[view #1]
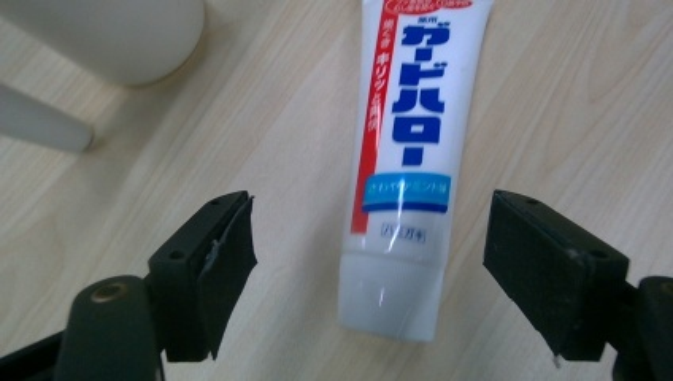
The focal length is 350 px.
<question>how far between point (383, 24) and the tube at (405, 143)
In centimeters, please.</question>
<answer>Straight line: 6.0 cm.</answer>
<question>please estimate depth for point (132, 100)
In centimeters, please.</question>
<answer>Roughly 17.2 cm from the viewpoint.</answer>
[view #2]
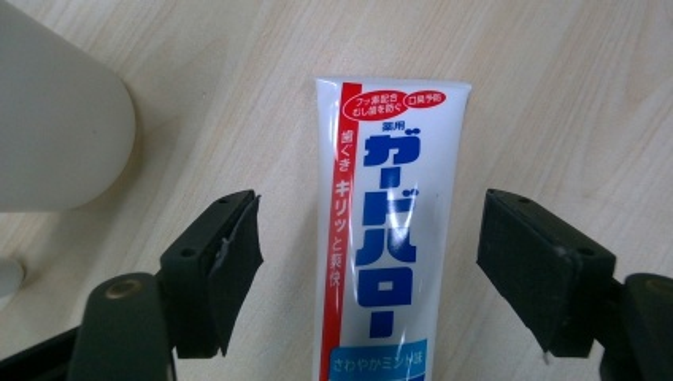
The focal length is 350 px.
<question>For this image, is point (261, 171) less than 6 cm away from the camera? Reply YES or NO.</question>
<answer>NO</answer>
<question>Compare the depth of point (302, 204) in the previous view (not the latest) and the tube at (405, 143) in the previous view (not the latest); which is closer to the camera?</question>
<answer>It looks like the tube at (405, 143) in the previous view (not the latest) is nearer.</answer>
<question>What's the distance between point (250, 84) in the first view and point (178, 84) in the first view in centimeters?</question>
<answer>Somewhere around 3.7 cm.</answer>
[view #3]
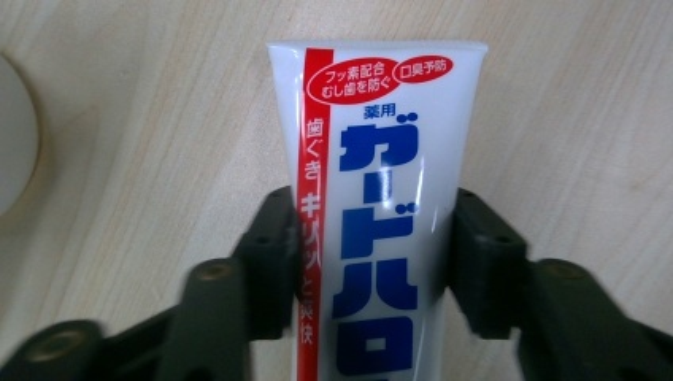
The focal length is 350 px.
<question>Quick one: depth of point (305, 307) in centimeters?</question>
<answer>Roughly 7.8 cm from the viewpoint.</answer>
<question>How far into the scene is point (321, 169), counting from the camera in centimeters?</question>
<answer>7.7 cm from the camera.</answer>
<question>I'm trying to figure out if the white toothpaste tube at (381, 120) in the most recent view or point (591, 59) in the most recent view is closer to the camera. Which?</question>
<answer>I'd say the white toothpaste tube at (381, 120) in the most recent view.</answer>
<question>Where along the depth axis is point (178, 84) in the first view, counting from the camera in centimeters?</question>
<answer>Point (178, 84) in the first view sits about 17.2 cm away.</answer>
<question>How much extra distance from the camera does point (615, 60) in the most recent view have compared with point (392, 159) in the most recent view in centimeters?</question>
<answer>It's 3.1 cm farther away.</answer>
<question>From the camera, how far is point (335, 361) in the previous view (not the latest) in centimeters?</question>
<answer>Maybe 11.4 cm.</answer>
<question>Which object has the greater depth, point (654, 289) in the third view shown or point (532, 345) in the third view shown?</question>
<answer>That would be point (654, 289) in the third view shown.</answer>
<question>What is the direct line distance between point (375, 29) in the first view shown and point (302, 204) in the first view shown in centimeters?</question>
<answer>My estimate is 8.4 cm.</answer>
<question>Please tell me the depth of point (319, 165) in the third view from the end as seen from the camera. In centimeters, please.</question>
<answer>It's about 16.3 cm away.</answer>
